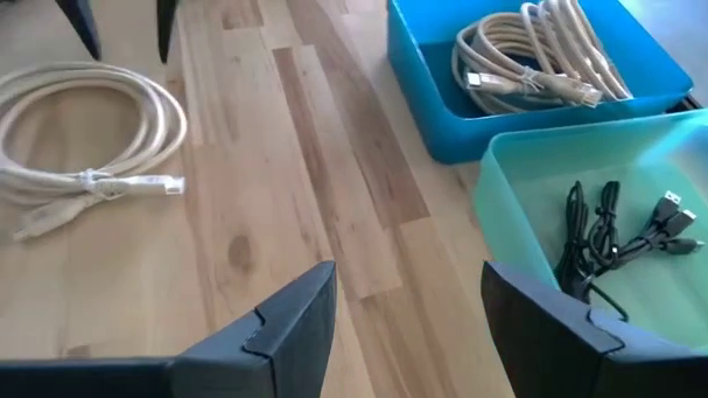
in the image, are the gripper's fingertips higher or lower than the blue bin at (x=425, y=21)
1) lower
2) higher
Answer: 1
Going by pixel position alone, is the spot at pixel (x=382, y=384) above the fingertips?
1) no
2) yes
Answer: 1
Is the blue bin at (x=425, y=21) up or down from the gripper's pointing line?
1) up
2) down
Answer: 1
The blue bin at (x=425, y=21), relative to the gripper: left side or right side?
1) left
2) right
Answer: 2
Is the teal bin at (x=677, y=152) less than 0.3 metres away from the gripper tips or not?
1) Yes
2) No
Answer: 2
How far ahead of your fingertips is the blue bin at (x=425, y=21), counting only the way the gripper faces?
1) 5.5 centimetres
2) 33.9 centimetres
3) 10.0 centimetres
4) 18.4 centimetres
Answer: 2
